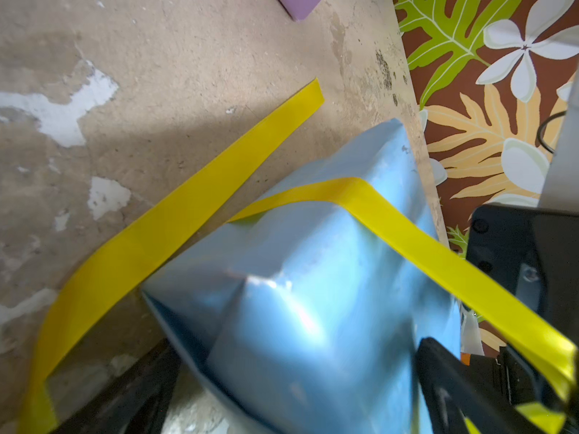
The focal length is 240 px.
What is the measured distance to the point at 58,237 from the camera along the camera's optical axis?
87 millimetres

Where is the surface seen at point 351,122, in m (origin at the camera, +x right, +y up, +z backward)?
(0.067, 0.096, -0.258)

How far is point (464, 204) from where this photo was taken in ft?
1.727

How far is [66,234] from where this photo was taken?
0.089 metres

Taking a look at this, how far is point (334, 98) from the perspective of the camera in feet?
0.778

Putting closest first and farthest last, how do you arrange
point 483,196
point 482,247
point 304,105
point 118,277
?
point 118,277, point 482,247, point 304,105, point 483,196

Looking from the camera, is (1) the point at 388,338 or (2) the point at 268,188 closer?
(1) the point at 388,338

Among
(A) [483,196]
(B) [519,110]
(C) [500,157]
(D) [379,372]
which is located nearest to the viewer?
(D) [379,372]

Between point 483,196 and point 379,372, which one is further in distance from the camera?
point 483,196

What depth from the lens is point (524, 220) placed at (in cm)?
11.4

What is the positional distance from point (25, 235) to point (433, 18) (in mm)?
663

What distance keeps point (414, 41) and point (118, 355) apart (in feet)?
2.177

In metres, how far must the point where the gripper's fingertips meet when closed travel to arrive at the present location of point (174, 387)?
0.057

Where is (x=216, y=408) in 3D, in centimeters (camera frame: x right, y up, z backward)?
(-3.4, -8.4, -11.7)

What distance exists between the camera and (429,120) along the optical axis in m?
0.526

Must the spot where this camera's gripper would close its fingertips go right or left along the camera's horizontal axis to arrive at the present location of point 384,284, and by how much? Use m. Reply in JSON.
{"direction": "right", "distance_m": 0.029}

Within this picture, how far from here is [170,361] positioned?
0.092m

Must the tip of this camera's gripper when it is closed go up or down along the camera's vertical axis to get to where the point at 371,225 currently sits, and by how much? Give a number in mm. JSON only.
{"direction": "up", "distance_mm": 47}

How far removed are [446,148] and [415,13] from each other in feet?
0.885

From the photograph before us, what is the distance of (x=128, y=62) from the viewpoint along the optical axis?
11.1 centimetres

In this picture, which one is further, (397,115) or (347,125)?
(397,115)

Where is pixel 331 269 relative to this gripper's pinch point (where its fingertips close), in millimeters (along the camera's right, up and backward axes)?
(7, 36, 26)

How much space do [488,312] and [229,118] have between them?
5.74 inches

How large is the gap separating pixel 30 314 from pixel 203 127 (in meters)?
0.096

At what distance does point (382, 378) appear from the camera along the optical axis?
76 mm

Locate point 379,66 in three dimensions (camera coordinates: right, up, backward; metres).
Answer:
(0.133, 0.207, -0.347)

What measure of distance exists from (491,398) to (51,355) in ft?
0.428
